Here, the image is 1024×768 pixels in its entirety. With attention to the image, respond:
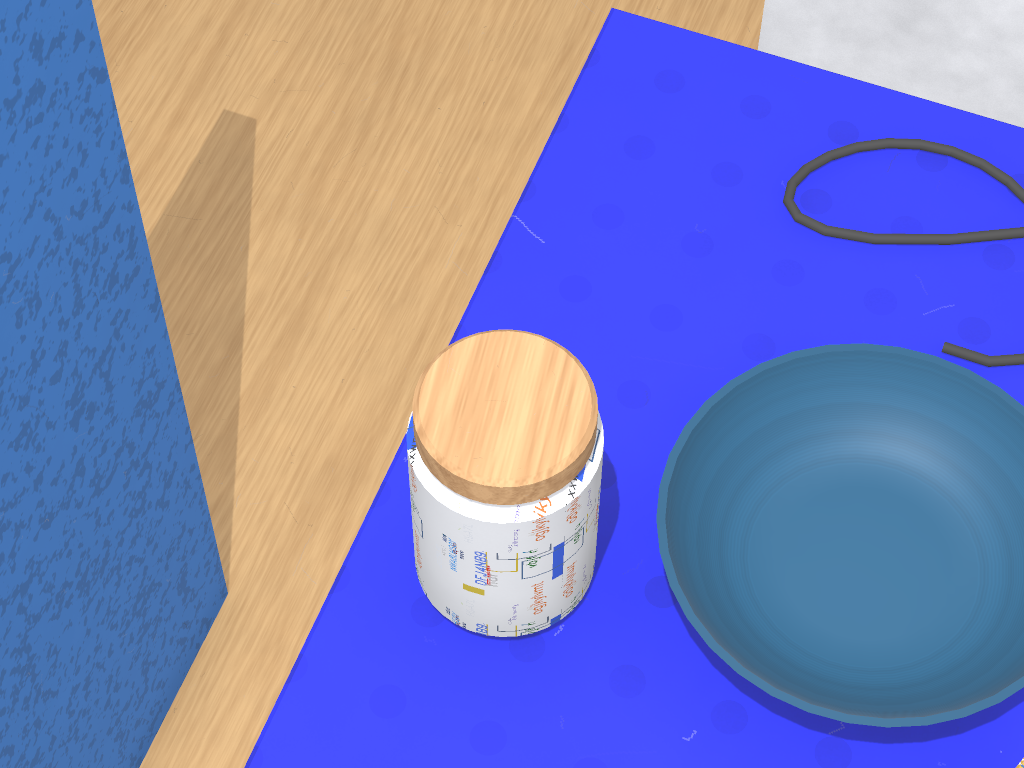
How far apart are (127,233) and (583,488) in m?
0.567

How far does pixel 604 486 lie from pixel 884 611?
0.107 m

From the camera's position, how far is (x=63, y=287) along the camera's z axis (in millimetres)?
1135

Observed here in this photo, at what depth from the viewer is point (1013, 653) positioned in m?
0.735

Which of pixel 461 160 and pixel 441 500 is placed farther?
pixel 461 160

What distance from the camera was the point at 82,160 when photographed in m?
1.108

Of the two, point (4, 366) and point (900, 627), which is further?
point (4, 366)

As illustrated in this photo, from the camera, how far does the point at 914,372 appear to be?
78.3 centimetres

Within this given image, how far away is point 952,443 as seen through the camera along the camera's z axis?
0.783 m

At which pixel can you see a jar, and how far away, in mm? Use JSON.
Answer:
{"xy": [505, 481], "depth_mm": 668}

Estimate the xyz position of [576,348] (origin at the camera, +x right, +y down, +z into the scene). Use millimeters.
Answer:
(24, -13, 819)

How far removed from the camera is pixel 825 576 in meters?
0.764

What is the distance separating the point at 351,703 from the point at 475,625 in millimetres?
49

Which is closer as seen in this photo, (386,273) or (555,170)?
(555,170)

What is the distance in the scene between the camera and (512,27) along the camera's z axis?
1.871 meters

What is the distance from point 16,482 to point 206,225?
628 mm

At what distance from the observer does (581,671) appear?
74.9 centimetres

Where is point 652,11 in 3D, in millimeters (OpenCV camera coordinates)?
(119, -315, 1881)
